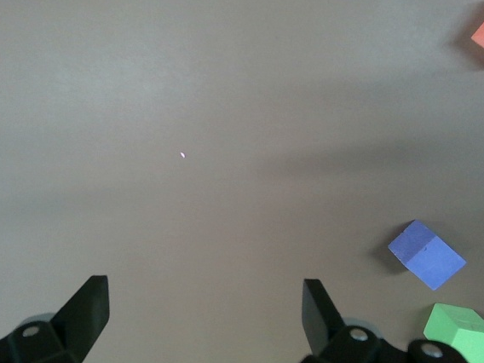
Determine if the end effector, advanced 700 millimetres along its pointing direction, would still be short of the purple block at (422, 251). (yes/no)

no

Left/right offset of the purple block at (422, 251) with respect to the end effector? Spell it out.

right two hundred seventy-six millimetres

